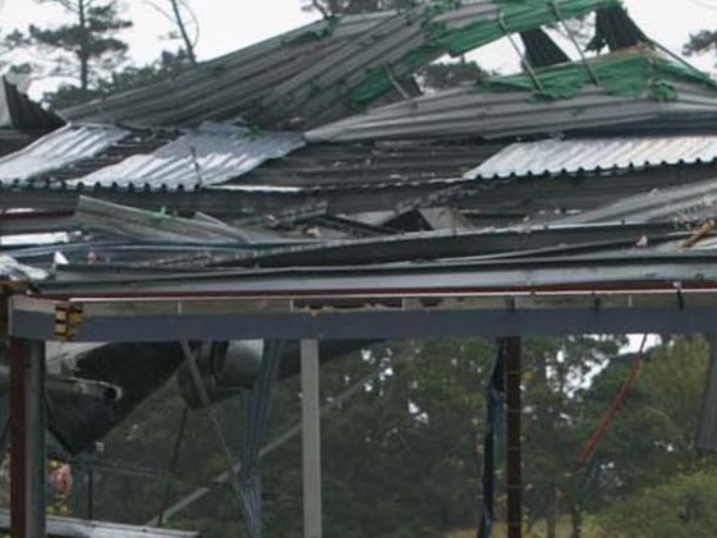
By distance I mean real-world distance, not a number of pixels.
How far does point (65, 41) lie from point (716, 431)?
177 ft

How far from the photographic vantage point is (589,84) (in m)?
31.6

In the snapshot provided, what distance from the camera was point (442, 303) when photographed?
18.6 metres

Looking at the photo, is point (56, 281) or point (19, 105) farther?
point (19, 105)

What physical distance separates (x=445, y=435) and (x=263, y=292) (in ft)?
130

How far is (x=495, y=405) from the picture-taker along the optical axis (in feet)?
78.5

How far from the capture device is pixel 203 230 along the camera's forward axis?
2471 centimetres

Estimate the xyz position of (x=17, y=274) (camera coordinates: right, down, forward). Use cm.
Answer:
(-322, 5, 2192)

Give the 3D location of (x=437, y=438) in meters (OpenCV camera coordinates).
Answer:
(2.02, 4.33, 58.91)

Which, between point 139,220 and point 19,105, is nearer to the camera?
point 139,220

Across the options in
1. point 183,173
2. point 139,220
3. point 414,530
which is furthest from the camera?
point 414,530

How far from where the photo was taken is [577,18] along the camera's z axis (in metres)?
34.4

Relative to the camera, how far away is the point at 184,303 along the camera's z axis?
18.4m

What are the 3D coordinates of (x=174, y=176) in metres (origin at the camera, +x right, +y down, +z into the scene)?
(-2.29, -1.14, 28.83)

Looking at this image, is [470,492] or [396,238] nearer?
[396,238]

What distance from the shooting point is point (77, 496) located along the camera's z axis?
58.3 meters

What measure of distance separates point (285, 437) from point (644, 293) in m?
7.67

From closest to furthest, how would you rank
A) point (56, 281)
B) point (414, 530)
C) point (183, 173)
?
1. point (56, 281)
2. point (183, 173)
3. point (414, 530)

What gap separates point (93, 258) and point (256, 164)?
668cm

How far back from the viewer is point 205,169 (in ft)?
96.4

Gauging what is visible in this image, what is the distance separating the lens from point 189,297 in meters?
18.5

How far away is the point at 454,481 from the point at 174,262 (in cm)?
3792

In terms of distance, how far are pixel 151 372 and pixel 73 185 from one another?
4.56 m
